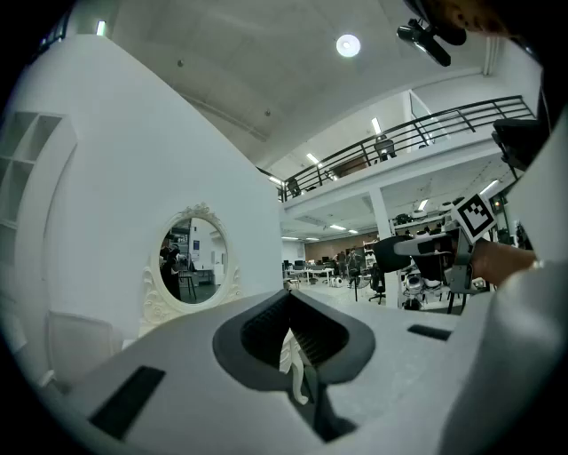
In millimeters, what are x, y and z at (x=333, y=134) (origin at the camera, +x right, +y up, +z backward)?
(1735, 3309, -4190)

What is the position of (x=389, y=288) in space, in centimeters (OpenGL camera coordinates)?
(192.4, -117.4, -199.1)

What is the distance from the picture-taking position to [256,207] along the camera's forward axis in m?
1.264

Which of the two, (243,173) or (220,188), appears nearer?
(220,188)

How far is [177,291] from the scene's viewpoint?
2.149ft

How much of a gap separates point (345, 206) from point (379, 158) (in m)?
1.533

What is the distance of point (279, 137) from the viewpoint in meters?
4.299

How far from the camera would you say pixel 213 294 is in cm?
81.0

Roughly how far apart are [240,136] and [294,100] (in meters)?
2.350

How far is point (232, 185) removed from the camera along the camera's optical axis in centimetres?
109.1

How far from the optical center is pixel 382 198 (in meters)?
2.213

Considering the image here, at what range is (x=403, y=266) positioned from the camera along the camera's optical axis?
0.219m

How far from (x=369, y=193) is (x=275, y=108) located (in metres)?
3.733

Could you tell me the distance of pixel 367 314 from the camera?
0.061 meters

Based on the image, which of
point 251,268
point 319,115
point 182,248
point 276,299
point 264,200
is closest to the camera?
point 276,299

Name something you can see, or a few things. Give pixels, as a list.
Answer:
- white carved vanity leg (290,355)

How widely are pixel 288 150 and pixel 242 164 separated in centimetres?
395.7

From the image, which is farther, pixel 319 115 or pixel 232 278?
pixel 319 115
